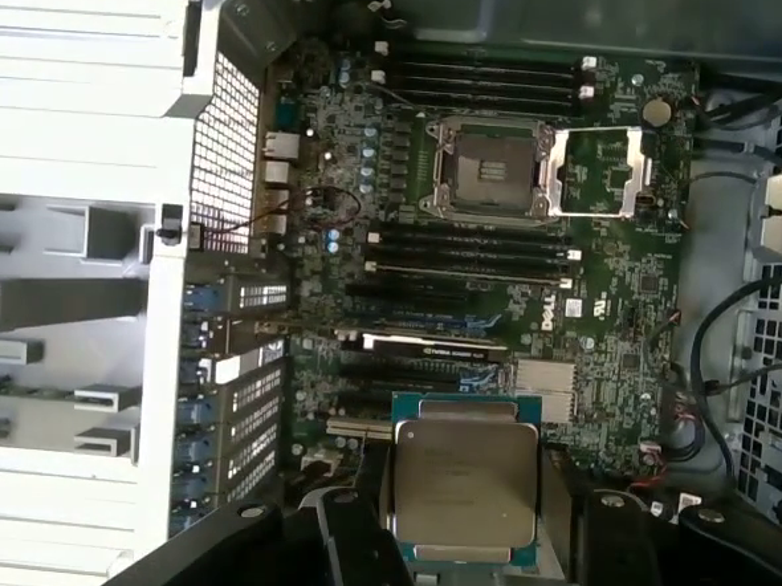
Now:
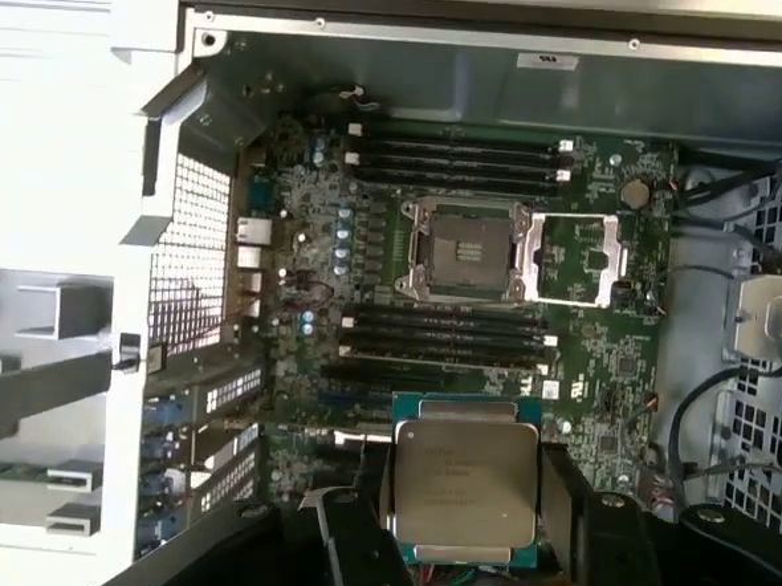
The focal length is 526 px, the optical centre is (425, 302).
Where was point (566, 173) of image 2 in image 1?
[589, 89]
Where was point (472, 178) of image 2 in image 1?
[496, 98]
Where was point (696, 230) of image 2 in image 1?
[716, 152]
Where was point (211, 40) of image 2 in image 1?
out of view
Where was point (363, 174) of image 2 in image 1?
[388, 94]
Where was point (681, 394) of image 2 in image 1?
[703, 312]
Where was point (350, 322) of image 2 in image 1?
[376, 238]
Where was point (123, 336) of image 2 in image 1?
[165, 206]
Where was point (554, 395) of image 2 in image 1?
[577, 313]
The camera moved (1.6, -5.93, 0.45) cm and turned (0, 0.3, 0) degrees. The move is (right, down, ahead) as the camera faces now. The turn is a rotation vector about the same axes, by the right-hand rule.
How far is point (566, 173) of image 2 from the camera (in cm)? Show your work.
In image 1: (589, 89)
Lens distortion: small
With the camera's turn undone = (589, 89) rotated by (0, -0.3, 0) degrees = (586, 89)
Shift in y = 89 − 173 = -84 px
Pixels from centre = 89 − 302 = -213 px
Depth = (focal length × move down − pixels from centre × move ahead) / shift = (526 × (-5.93) − (-213) × 0.45) / (-84) = (-3119.18 − (-95.85)) / (-84) = -3023.33 / (-84) = 36.0 cm
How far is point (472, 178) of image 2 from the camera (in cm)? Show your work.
In image 1: (496, 98)
Lens distortion: small
With the camera's turn undone = (496, 98) rotated by (0, -0.3, 0) degrees = (493, 98)
Shift in y = 98 − 178 = -80 px
Pixels from centre = 98 − 302 = -204 px
Depth = (focal length × move down − pixels from centre × move ahead) / shift = (526 × (-5.93) − (-204) × 0.45) / (-80) = (-3119.18 − (-91.8)) / (-80) = -3027.38 / (-80) = 37.8 cm
